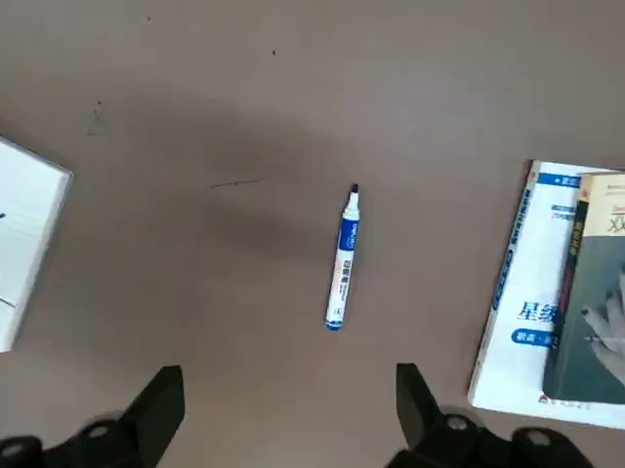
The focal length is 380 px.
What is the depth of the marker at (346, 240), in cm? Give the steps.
True size ≈ 13.6 cm
Endpoints: (333, 330), (355, 184)
Size in pixels = √((355 - 333)² + (330 - 184)²) = 148 px
Depth = focal length × true size / size in pixels = 380 × 13.6 / 148 = 34.9 cm
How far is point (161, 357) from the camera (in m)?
0.38
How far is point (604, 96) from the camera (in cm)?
29.8
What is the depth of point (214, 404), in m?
0.40
